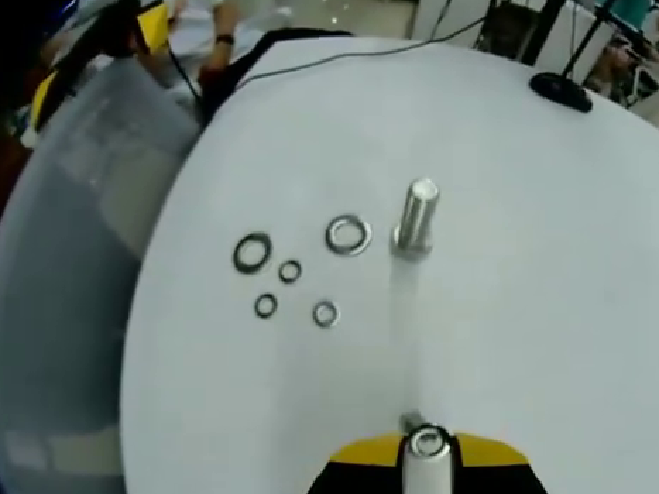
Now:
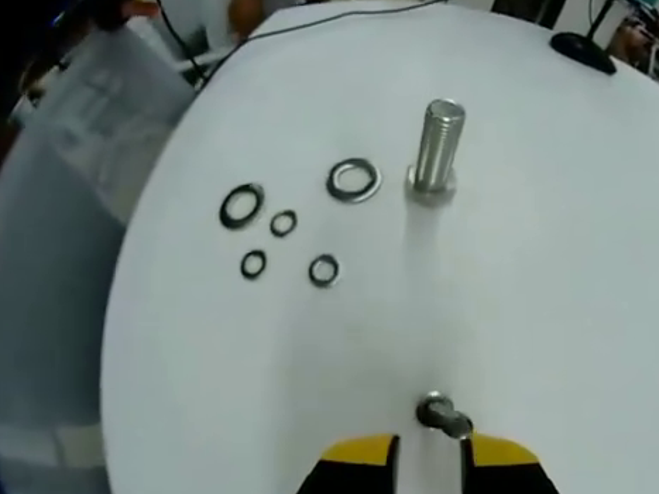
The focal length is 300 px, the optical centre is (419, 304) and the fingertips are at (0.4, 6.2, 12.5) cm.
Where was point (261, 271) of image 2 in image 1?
[272, 312]
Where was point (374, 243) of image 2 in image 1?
[366, 292]
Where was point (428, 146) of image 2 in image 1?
[409, 215]
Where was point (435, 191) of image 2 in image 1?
[415, 248]
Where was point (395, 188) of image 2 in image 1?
[383, 244]
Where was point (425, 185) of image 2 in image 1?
[407, 244]
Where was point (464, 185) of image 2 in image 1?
[442, 238]
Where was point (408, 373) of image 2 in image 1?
[392, 398]
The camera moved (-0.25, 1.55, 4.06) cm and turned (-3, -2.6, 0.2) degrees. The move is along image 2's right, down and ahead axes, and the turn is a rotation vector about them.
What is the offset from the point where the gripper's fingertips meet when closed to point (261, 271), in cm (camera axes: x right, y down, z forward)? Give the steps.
In image 1: (272, 312)
Lens distortion: significant, but it mostly cancels in the depth
Without the rotation = (272, 312) rotated by (3, 2.6, -0.2) degrees = (289, 297)
Parallax in x = 289 - 261 = 28 px
Pixels from centre = 289 - 419 = -130 px
Depth = (focal length * move right - pixels from centre * move ahead) / parallax = (300 * (-0.25) - (-130) * 4.06) / 28 = (-75 - (-527.8)) / 28 = 452.8 / 28 = 16.2 cm
Right of the camera ~ -9.5 cm
Down from the camera ~ -2.0 cm
From the fingertips = (right, down, depth) - fingertips = (-9.5, -2.0, 16.2) - (0.4, 6.2, 12.5) = (-9.9, -8.2, 3.7) cm
Between the fingers? no
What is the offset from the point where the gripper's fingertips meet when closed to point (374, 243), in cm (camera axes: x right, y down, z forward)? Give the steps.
In image 1: (366, 292)
Lens distortion: small
Without the rotation = (366, 292) rotated by (3, 2.6, -0.2) degrees = (380, 277)
Parallax in y = 277 - 243 = 34 px
Pixels from centre = 277 - 304 = -27 px
Depth = (focal length * move down - pixels from centre * move ahead) / parallax = (300 * 1.55 - (-27) * 4.06) / 34 = (465 - (-109.62)) / 34 = 574.62 / 34 = 16.9 cm
Right of the camera = (x - centre x) * depth / focal length = (374 - 419) * 16.9 / 300 = -2.5 cm
Down from the camera = (y - centre y) * depth / focal length = (243 - 304) * 16.9 / 300 = -3.4 cm
From the fingertips = (right, down, depth) - fingertips = (-2.5, -3.4, 16.9) - (0.4, 6.2, 12.5) = (-2.9, -9.6, 4.4) cm
Between the fingers? no
